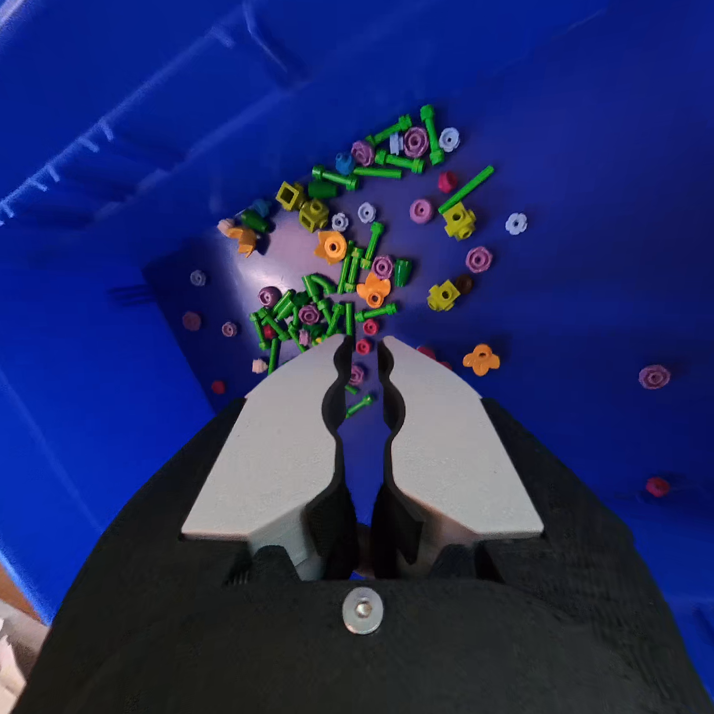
Question: is the camera less than 5 cm away from the spot at (380, 44)
a) Yes
b) No
Answer: b) No

Question: Is it the spot at (410, 385) or the spot at (555, 36) that's farther from the camera?
a) the spot at (555, 36)
b) the spot at (410, 385)
Answer: a) the spot at (555, 36)

Question: How far away from the viewer does the blue bin seen at (81, 136) sit?
a) 9.1 cm
b) 4.5 cm
c) 2.2 cm
d) 1.1 cm
Answer: a) 9.1 cm

Question: what is distance of the spot at (302, 467) to the camera
a) 62.1 cm
b) 15.2 cm
c) 30.7 cm
d) 7.5 cm
Answer: d) 7.5 cm

Question: Find the depth of the spot at (56, 89).
a) 3.9 cm
b) 7.7 cm
c) 2.0 cm
d) 15.2 cm
Answer: b) 7.7 cm

Question: What's the camera depth reading for the spot at (75, 320)?
a) 42.1 cm
b) 25.9 cm
c) 15.9 cm
Answer: c) 15.9 cm

